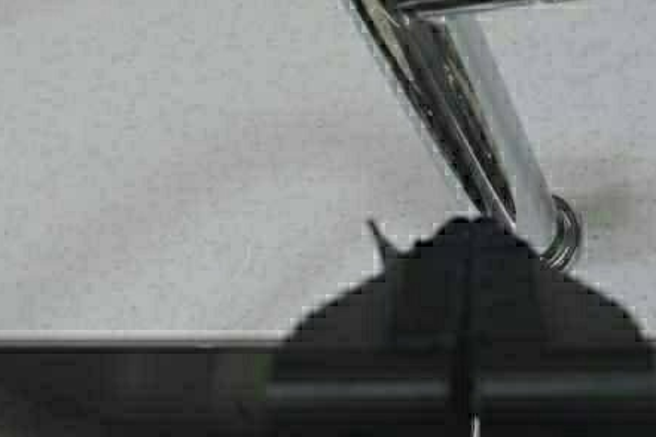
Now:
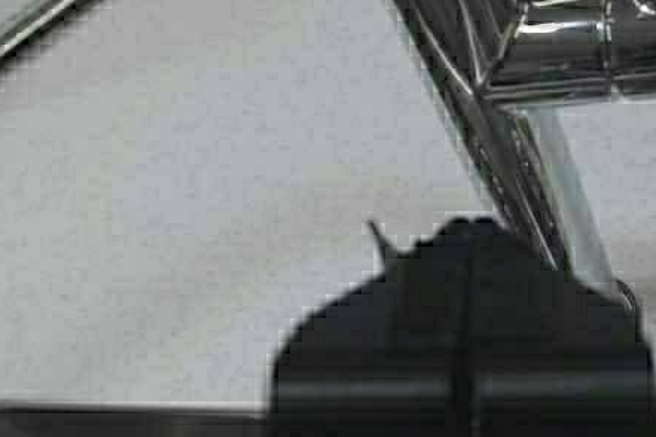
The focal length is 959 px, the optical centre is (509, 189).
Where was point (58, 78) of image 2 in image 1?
out of view
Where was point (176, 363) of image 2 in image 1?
[119, 294]
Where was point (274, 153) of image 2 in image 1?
[213, 81]
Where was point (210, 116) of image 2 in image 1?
[148, 46]
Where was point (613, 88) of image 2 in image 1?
out of view
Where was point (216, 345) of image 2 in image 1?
[159, 275]
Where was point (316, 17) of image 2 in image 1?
out of view
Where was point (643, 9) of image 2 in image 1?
out of view
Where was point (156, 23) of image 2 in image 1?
out of view
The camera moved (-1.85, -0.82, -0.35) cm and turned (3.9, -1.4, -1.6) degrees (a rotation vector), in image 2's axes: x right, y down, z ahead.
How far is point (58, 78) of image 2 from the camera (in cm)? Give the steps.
Match in image 1: out of view, so can't triangulate
Estimated depth ≈ 69.7 cm
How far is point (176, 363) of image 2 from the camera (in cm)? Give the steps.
Match in image 1: (119, 294)
Lens distortion: small
With the camera's turn undone = (119, 294) rotated by (-3.9, 1.4, 1.6) degrees = (139, 349)
Parallax in x = 139 - 176 = -37 px
Pixels from centre = 139 - 509 = -370 px
Depth = (focal length · move right - pixels from centre · move ahead) / parallax = (959 · (-1.85) - (-370) · (-0.35)) / (-37) = (-1774.15 - 129.5) / (-37) = -1903.65 / (-37) = 51.5 cm
